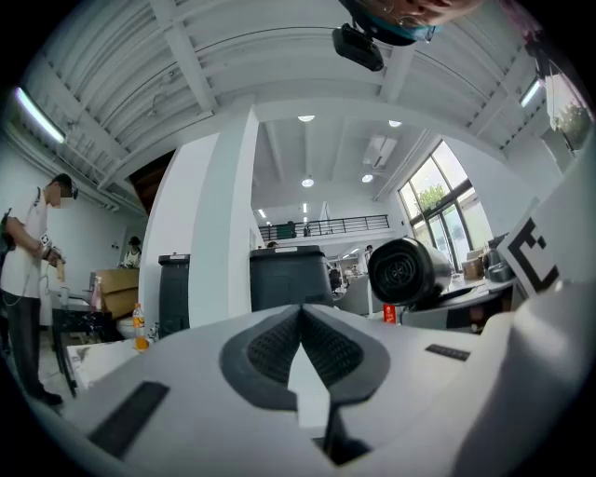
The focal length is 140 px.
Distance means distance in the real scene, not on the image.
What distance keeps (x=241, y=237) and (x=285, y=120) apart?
504.1cm

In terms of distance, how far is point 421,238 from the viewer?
4833 millimetres

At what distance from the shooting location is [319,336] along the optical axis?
0.08 m

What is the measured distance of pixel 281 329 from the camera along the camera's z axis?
0.08 meters

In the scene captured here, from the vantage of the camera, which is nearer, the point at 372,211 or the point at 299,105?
the point at 299,105

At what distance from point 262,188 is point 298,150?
2.60 meters

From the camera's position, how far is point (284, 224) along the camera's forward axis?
6.83 metres

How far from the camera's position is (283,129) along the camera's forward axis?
13.674 ft

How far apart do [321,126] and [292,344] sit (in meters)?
5.53

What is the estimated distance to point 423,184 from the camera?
14.353 ft

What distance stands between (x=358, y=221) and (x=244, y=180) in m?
6.63

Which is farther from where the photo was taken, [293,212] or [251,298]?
[293,212]

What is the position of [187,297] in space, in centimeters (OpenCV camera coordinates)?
(-71.3, 39.4, 73.1)

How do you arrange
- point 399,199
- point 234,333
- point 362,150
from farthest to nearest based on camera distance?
1. point 399,199
2. point 362,150
3. point 234,333

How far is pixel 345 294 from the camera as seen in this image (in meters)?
0.90

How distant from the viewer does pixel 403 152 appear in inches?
164.23

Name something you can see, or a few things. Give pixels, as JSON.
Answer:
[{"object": "hair dryer", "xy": [410, 272]}]

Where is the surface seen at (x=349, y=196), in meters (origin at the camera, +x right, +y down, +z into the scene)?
(2.602, -2.056, 6.698)
